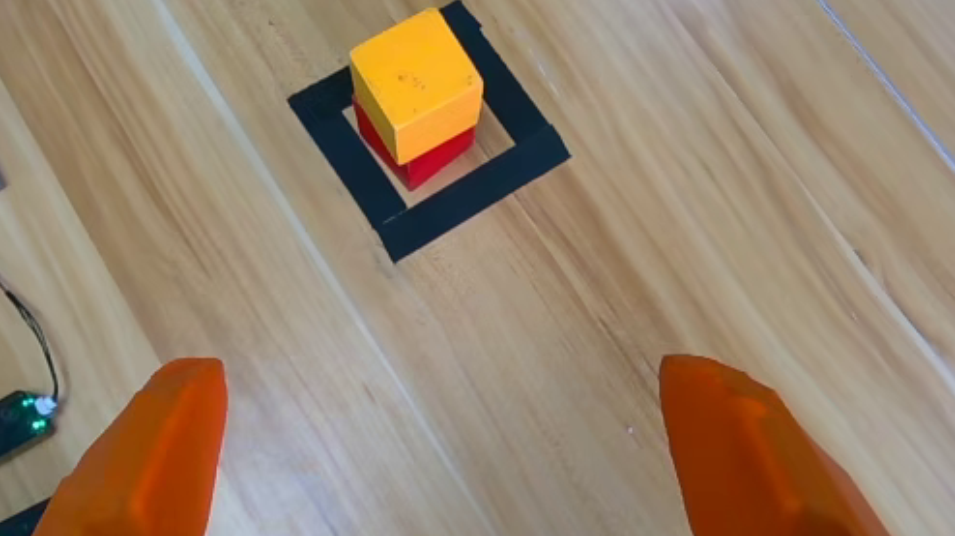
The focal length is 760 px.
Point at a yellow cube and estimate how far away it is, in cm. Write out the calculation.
Pixel: (416, 78)
Edges: (386, 30), (447, 140)
Span in the image = sqrt((447 - 386)^2 + (140 - 30)^2) = 126 px
Real span ≈ 5.1 cm
Depth = focal length * real span / span in the image = 760 * 5.1 / 126 = 30.8 cm
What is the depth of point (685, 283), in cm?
36.0
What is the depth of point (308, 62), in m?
0.38
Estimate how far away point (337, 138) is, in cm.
37.7
